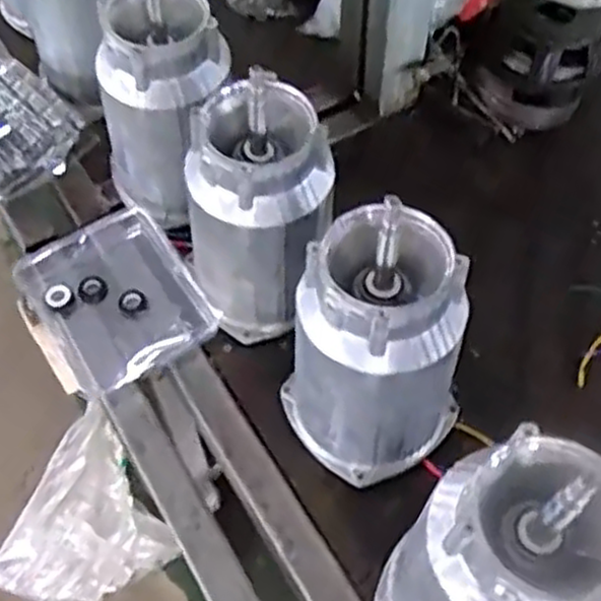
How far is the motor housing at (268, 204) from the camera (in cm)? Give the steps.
Edge pixels: (253, 66), (277, 337)
True span ≈ 23.2 cm
Apparent span = sqrt((277 - 253)^2 + (337 - 66)^2) = 272 px
Focal length ≈ 780 px
Distance = focal length * true span / apparent span = 780 * 23.2 / 272 = 66.5 cm
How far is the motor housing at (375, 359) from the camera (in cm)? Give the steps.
Edge pixels: (399, 198), (351, 484)
True span ≈ 21.9 cm
Apparent span = sqrt((399 - 351)^2 + (484 - 198)^2) = 290 px
Distance = focal length * true span / apparent span = 780 * 21.9 / 290 = 58.9 cm
